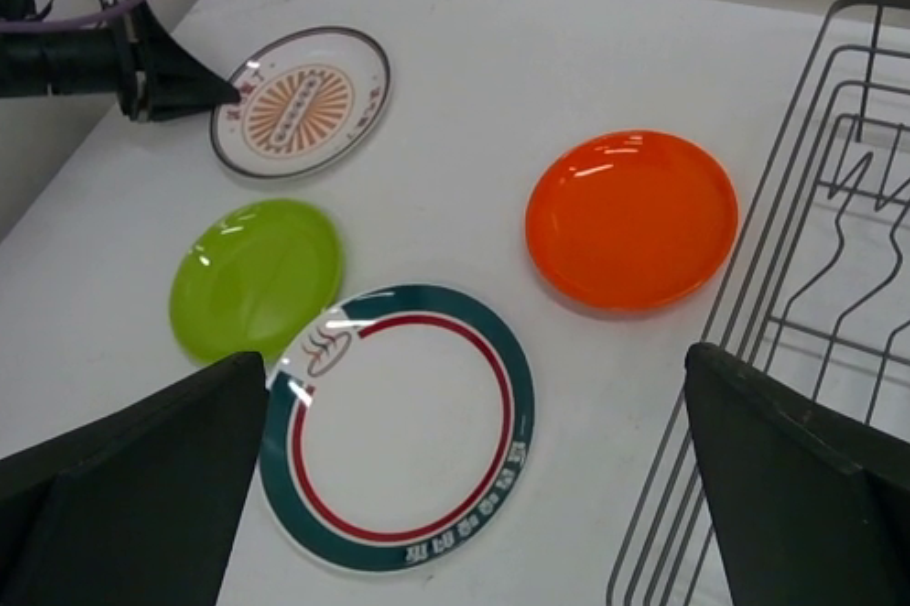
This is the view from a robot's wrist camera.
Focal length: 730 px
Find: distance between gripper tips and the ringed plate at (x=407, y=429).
36.1 cm

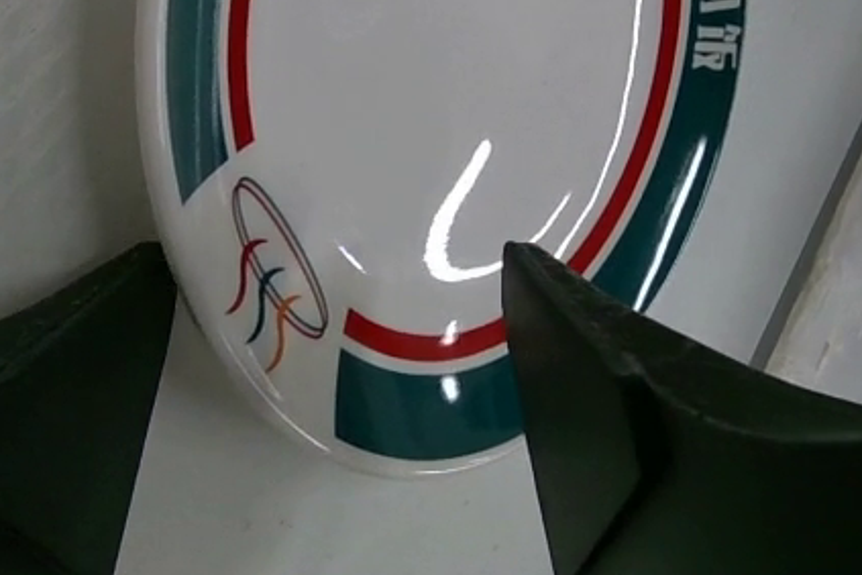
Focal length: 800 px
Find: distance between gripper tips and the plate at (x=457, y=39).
6.7 cm

